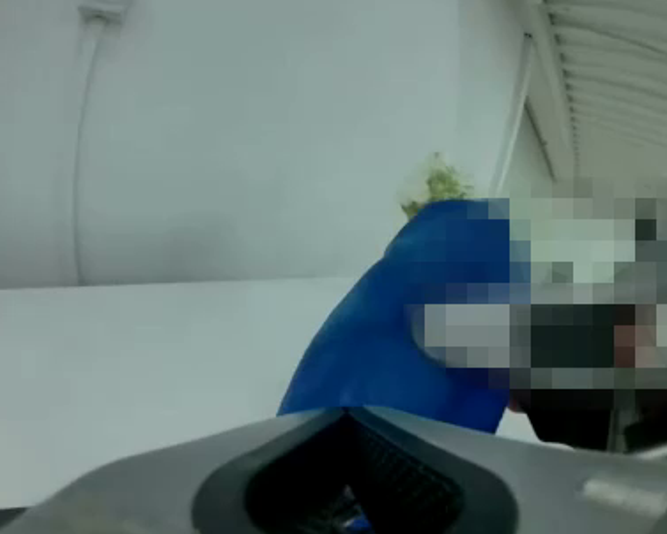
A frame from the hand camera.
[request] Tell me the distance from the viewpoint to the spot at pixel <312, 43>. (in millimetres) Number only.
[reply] 541
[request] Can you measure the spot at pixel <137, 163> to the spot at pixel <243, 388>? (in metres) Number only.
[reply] 0.469
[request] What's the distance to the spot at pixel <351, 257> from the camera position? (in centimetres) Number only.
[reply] 89.9
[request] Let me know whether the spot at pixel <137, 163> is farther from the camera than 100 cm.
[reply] No
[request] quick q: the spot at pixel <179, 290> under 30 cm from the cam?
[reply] No
